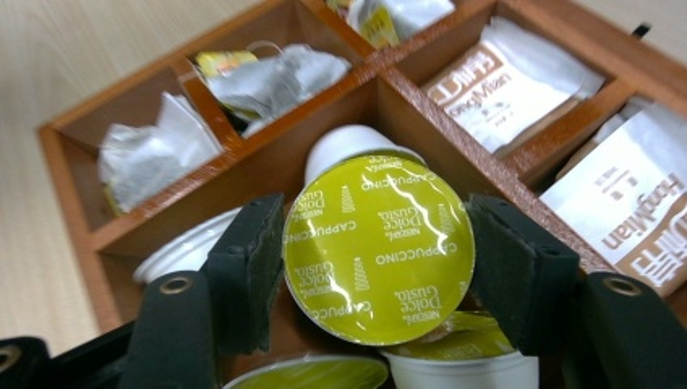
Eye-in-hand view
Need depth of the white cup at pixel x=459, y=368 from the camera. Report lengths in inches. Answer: 3.6 in.
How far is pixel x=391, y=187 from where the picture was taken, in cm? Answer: 8.8 cm.
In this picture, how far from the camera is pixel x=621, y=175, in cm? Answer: 11.6 cm.
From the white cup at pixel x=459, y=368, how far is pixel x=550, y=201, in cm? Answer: 6.3 cm.
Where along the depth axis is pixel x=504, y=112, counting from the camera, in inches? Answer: 5.4 in.
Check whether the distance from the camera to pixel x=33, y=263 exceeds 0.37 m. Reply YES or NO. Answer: NO.
